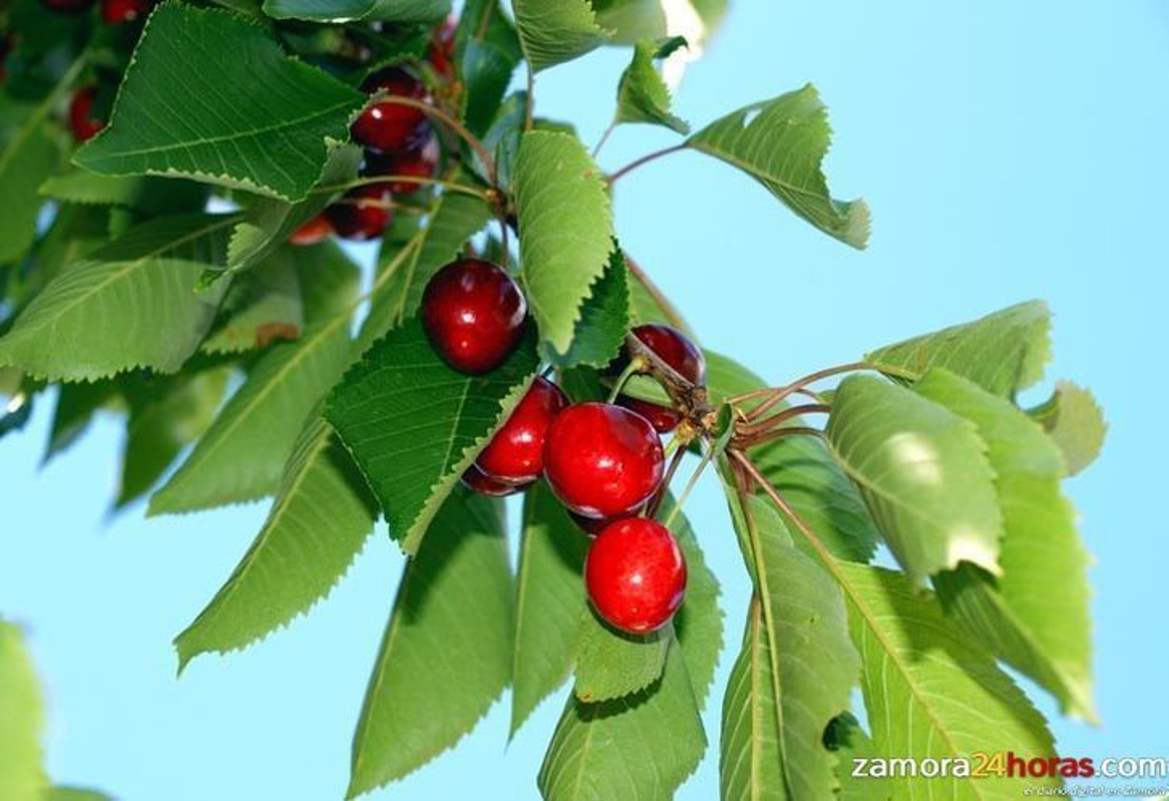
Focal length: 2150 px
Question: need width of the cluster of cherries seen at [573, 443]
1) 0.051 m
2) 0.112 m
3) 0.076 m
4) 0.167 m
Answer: 1

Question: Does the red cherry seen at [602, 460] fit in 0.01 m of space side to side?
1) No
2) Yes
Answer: 1

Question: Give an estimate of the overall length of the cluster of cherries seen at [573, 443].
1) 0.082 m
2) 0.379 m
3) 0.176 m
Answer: 1

